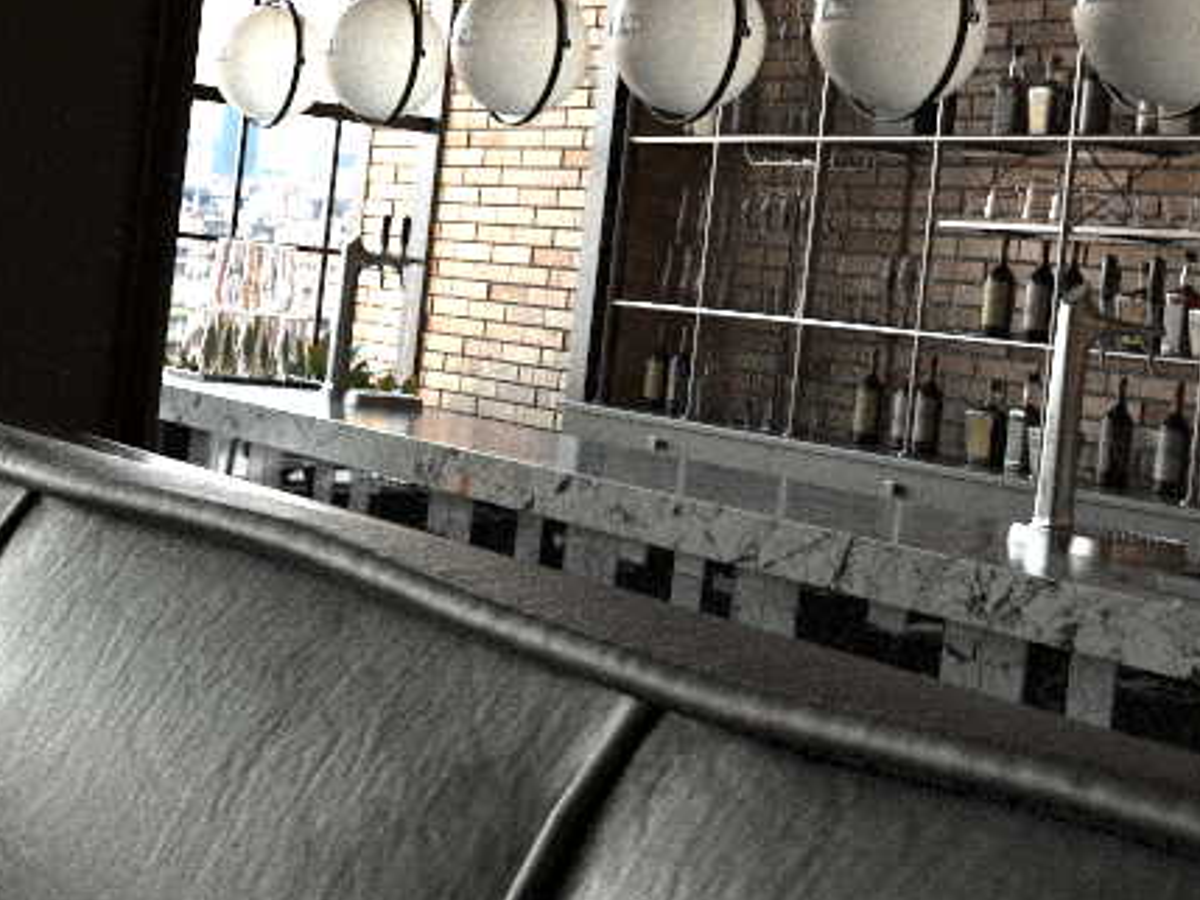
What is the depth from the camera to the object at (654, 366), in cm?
863.8
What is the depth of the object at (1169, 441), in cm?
652.3
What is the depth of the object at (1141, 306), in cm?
665.9
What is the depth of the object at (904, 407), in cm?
750.1
